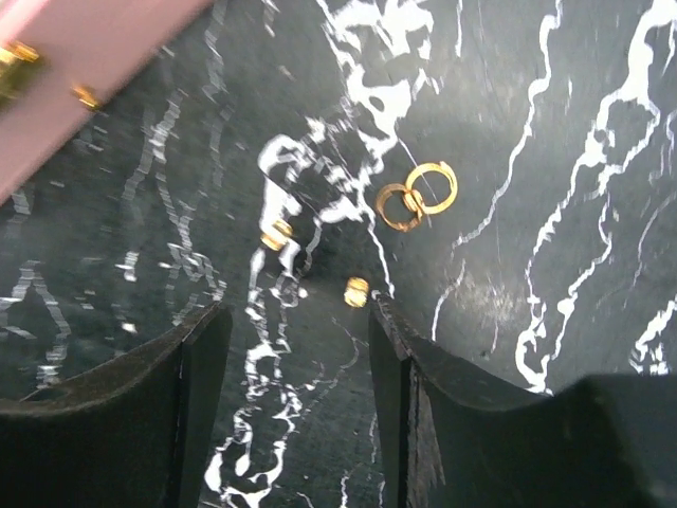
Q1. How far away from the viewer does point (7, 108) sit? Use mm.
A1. 162 mm

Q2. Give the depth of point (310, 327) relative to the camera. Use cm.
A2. 23.1 cm

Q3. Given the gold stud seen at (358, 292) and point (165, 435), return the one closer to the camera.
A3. point (165, 435)

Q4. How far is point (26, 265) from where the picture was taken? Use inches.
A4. 9.4 in

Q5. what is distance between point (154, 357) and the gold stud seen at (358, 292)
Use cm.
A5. 13.5 cm

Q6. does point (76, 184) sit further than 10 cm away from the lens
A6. yes

